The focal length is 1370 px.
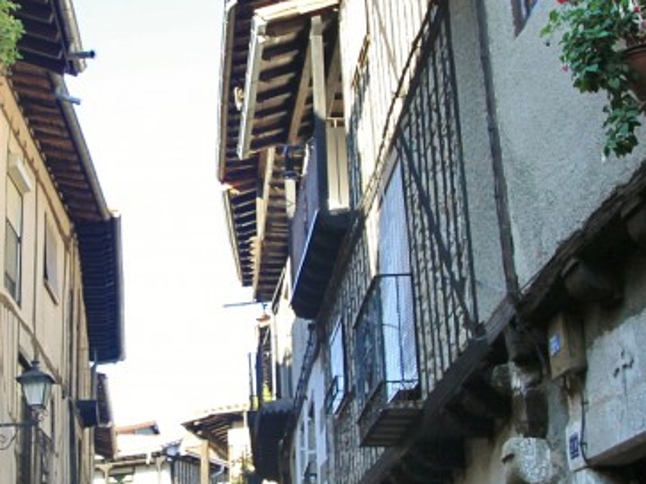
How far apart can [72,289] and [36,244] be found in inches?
148

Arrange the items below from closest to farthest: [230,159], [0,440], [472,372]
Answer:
1. [472,372]
2. [0,440]
3. [230,159]

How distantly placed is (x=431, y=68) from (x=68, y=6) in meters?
8.08

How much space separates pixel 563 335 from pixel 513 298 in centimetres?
43

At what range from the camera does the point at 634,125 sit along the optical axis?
4894mm

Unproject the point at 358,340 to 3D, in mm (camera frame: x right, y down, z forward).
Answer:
(271, 779, 10968)

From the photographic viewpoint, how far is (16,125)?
57.5 feet

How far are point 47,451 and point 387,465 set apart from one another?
8.80 meters

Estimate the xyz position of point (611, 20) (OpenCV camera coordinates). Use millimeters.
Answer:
(953, -740, 4653)

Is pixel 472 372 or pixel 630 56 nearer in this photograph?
pixel 630 56

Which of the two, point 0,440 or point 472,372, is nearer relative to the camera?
point 472,372

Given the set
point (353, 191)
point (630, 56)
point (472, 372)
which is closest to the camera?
point (630, 56)

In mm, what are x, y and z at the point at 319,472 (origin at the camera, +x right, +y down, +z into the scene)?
(-62, 2873, 17303)

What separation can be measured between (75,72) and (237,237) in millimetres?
6324

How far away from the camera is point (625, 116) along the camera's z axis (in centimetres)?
490

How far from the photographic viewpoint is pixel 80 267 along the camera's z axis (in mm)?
23558

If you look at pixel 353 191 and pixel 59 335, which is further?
pixel 59 335

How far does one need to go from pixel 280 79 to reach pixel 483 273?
8.21 meters

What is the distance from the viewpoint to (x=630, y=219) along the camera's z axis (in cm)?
547

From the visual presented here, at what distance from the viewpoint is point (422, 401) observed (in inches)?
369

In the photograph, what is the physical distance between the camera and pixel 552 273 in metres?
6.42

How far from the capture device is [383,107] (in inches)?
454

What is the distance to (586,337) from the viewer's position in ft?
21.8
